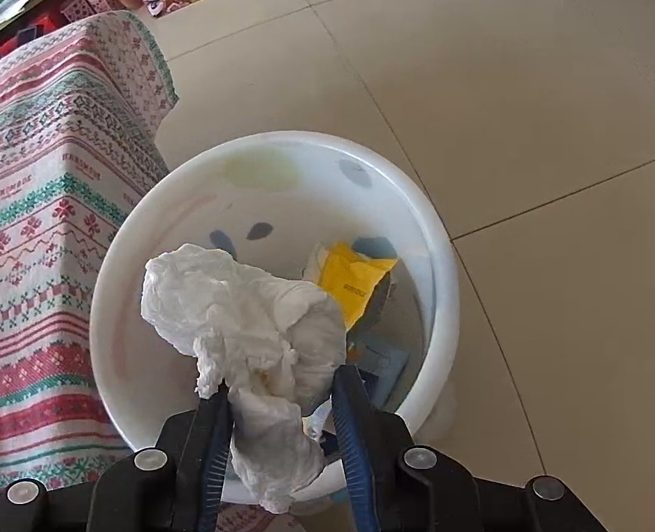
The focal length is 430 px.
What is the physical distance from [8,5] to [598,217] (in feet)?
4.182

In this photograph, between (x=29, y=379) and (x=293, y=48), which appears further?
(x=293, y=48)

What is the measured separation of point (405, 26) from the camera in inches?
27.88

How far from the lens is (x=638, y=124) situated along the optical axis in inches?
21.83

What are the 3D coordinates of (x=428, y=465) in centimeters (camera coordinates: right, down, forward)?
(2.0, 3.8, 7.6)

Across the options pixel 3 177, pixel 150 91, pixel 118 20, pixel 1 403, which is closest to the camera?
pixel 1 403

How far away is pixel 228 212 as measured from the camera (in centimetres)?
26.5

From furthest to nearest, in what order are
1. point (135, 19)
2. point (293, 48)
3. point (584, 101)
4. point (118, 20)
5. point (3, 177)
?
point (293, 48) > point (584, 101) > point (135, 19) > point (118, 20) > point (3, 177)

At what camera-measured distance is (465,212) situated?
53.8cm

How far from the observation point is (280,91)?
2.224 ft

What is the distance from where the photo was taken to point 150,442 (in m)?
0.173

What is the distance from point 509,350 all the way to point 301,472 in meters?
0.411

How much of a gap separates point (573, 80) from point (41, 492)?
0.815 m

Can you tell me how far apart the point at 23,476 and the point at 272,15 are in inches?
35.01

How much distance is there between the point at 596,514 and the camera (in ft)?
1.189

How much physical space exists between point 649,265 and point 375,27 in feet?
2.013

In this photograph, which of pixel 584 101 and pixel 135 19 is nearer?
pixel 135 19

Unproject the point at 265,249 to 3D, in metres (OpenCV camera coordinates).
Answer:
(-0.046, -0.012, 0.316)

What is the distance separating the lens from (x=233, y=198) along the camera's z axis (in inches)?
10.11

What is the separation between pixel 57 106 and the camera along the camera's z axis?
11.19 inches

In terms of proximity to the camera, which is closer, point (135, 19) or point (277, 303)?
point (277, 303)

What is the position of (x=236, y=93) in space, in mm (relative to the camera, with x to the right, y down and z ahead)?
(-153, -302, 695)

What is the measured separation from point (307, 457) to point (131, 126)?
1.189 feet
